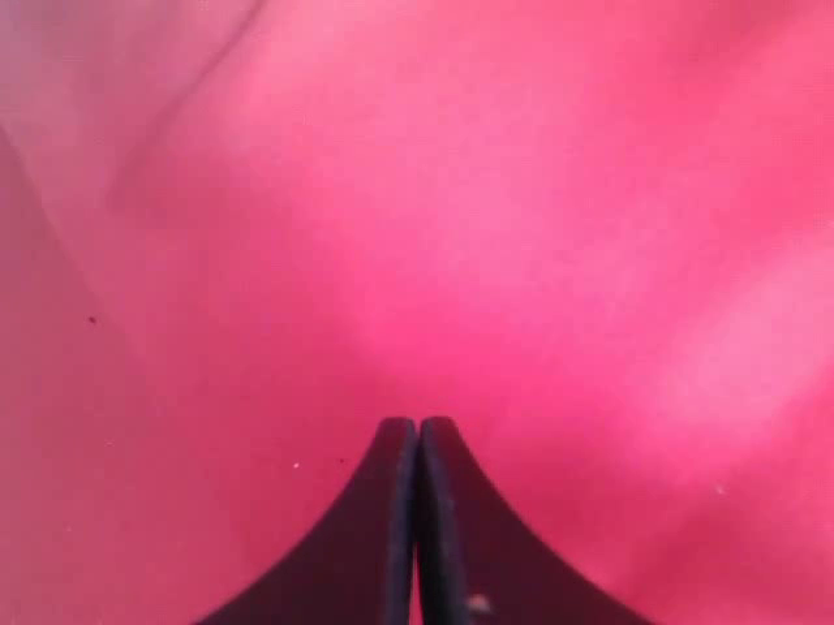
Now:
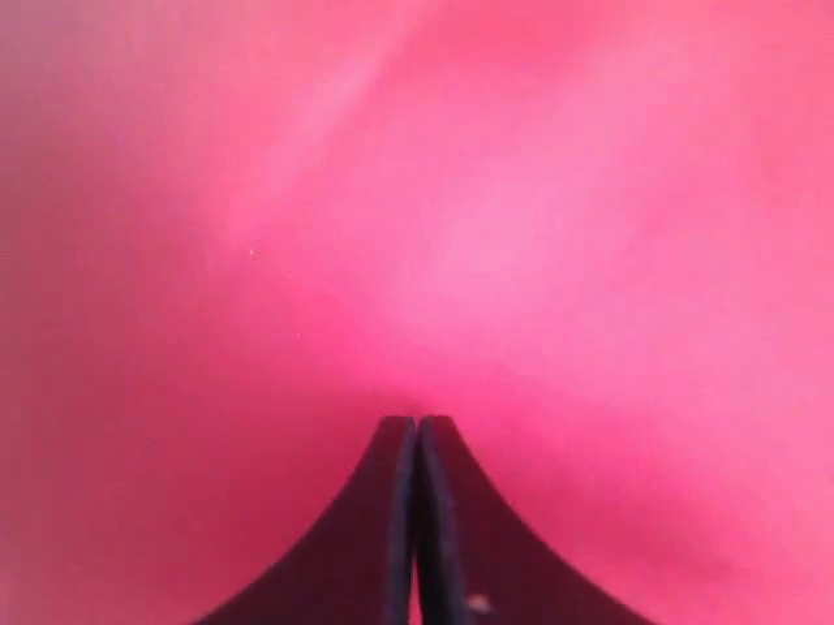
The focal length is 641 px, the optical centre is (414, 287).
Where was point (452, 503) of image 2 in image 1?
on the gripper
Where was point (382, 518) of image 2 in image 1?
on the gripper
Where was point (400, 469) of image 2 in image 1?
on the gripper
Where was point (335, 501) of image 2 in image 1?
on the gripper
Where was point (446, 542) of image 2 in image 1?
on the gripper
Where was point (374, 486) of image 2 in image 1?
on the gripper
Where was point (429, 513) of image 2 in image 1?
on the gripper
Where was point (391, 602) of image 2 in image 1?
on the gripper
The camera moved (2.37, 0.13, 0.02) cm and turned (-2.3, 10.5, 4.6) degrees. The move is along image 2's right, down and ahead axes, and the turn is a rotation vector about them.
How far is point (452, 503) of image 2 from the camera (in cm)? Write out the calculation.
Match in image 1: it moves with the camera, so can't triangulate
Depth by eye: about 8.6 cm
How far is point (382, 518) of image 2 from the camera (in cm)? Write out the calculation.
Match in image 1: it moves with the camera, so can't triangulate
Depth by eye: about 8.2 cm
